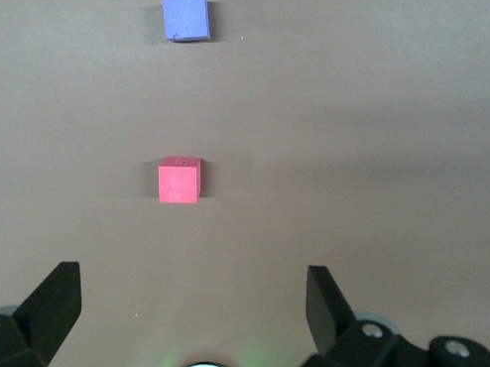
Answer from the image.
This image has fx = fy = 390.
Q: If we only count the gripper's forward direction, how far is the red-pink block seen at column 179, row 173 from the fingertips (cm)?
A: About 42.9 cm along the axis.
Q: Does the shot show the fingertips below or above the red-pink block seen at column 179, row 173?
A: In the shot, the fingertips are below the red-pink block seen at column 179, row 173.
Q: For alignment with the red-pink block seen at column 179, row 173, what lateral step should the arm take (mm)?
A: Maybe 51 mm left.
